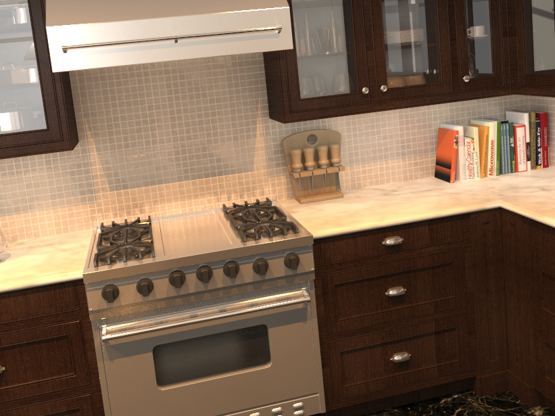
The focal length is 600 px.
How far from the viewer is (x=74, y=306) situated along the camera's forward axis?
2.38 metres

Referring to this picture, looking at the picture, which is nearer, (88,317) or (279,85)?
(88,317)

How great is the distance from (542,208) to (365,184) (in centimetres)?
94

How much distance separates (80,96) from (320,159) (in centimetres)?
120

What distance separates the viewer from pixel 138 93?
2.82 meters

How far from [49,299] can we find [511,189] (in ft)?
6.91

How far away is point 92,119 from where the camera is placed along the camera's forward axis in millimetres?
2800

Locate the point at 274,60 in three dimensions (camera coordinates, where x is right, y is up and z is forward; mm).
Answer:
(-12, 678, 2695)

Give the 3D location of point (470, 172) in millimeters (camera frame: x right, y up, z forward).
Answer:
(1006, 185, 3124)

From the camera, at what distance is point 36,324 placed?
7.73 feet

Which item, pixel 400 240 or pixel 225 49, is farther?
pixel 400 240

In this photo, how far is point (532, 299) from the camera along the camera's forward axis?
2.64 m

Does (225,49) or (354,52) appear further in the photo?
(354,52)

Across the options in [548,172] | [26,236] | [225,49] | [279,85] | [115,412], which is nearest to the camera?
[225,49]

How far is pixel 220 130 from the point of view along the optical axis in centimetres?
296

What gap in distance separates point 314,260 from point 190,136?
0.89m

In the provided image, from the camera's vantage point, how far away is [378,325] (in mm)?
2716

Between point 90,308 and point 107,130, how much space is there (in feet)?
2.95

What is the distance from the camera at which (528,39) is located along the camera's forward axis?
2.78 metres

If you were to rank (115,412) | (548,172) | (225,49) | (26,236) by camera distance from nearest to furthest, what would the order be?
1. (225,49)
2. (115,412)
3. (26,236)
4. (548,172)

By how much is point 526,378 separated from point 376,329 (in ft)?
2.34

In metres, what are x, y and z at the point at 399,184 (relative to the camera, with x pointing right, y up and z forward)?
(0.65, 0.13, 3.19)

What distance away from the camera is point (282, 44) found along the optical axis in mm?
2337
